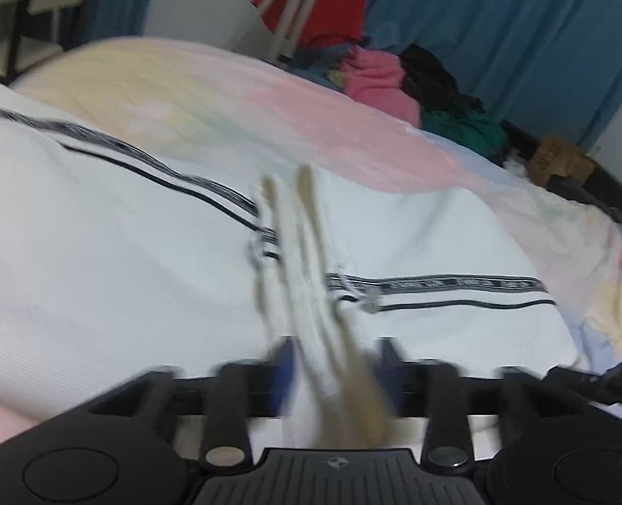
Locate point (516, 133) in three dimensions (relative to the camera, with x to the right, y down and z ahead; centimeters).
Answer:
(105.3, -62.5, 170.7)

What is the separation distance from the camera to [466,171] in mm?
621

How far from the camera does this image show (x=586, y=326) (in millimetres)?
421

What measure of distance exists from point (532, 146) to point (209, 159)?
189.8 cm

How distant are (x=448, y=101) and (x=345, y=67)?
1.362 feet

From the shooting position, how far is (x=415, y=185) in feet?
1.65

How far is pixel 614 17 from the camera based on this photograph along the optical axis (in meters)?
1.23

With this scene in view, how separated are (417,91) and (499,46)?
23.93 inches

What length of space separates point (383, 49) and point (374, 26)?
0.13 metres

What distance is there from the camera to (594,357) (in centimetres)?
37.2

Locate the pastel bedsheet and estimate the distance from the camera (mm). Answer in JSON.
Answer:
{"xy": [243, 104], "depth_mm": 457}

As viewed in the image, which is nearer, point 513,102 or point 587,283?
point 587,283

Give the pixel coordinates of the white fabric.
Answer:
[315,308]

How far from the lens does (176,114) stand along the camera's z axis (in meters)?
0.38

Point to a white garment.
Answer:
(80, 257)

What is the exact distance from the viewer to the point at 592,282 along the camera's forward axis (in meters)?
0.56

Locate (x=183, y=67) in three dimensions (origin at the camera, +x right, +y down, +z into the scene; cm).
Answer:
(-18.1, -25.5, 46.8)

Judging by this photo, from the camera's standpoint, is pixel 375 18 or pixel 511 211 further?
pixel 375 18

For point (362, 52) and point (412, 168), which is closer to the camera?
point (412, 168)

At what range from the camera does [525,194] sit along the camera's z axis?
27.21 inches
